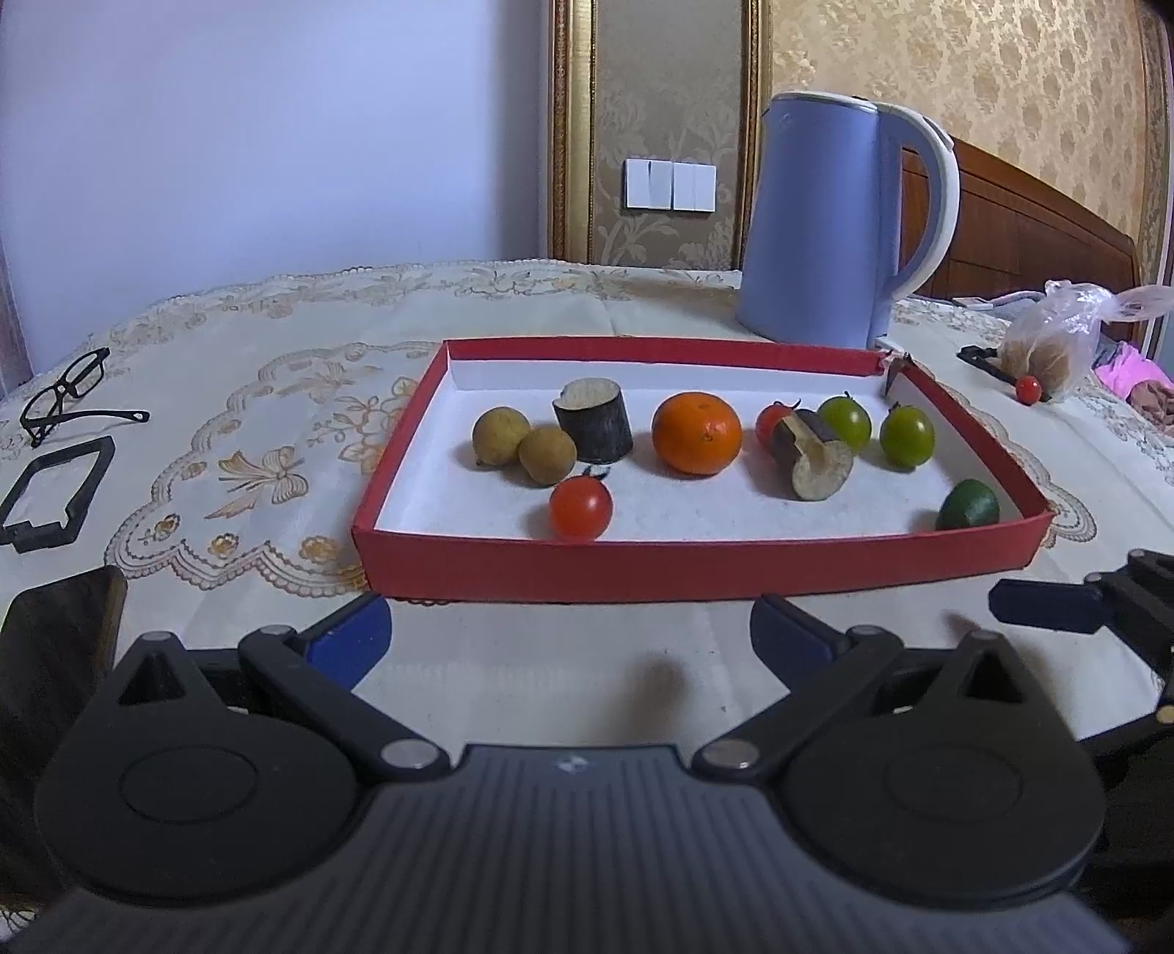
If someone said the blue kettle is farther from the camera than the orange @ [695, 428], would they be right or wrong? Right.
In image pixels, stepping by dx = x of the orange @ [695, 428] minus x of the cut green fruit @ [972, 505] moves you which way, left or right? Left.
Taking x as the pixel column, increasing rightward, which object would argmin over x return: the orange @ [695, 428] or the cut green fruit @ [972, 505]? The orange.
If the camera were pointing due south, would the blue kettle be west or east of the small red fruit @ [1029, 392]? East.
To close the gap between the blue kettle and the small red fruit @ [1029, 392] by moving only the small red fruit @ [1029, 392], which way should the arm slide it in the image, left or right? Left.
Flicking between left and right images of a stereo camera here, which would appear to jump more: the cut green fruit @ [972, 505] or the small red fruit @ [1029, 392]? The cut green fruit.
